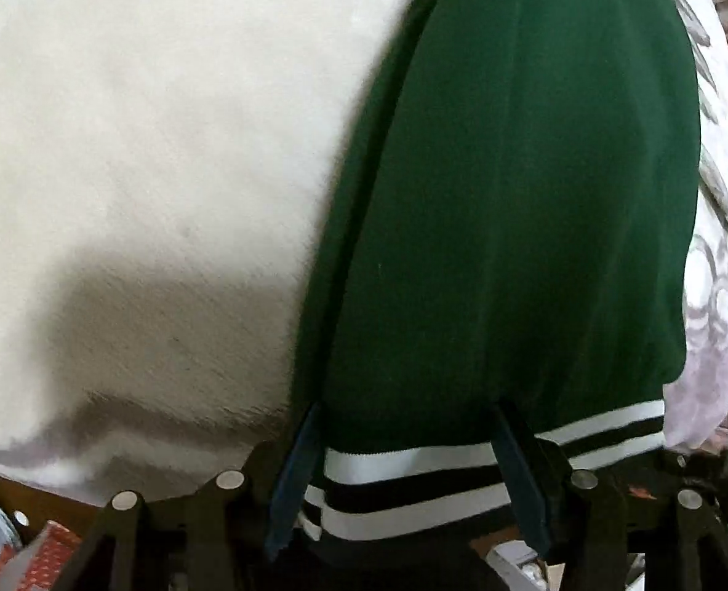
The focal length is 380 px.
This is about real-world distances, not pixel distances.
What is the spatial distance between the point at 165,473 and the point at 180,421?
0.036 metres

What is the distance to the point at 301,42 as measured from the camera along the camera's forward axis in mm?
109

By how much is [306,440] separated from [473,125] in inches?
4.57

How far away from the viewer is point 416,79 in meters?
0.119

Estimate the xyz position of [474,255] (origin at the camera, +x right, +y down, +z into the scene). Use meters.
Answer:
(0.037, -0.014, 0.122)

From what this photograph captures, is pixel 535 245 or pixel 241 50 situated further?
pixel 535 245

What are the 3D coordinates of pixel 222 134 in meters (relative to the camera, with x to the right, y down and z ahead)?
(-0.050, -0.055, 0.114)

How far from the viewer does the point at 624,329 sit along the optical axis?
0.158 meters

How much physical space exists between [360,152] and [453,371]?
0.276ft

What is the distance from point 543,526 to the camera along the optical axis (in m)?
0.067

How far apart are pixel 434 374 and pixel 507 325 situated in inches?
1.48

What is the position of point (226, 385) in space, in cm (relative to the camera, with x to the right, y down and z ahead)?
(-5.7, 3.7, 14.5)

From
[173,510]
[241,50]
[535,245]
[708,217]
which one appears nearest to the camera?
[173,510]

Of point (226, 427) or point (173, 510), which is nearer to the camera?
point (173, 510)

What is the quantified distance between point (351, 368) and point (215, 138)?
93 millimetres

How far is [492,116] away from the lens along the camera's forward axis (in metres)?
0.116

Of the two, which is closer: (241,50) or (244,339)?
(241,50)

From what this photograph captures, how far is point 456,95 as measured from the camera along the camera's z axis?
115mm

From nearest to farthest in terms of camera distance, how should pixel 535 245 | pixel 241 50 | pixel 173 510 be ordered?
pixel 173 510
pixel 241 50
pixel 535 245

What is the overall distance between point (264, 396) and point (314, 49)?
136 millimetres

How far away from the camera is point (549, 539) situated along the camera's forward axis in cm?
6.2

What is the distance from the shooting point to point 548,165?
0.435 ft

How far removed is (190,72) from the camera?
0.333 feet
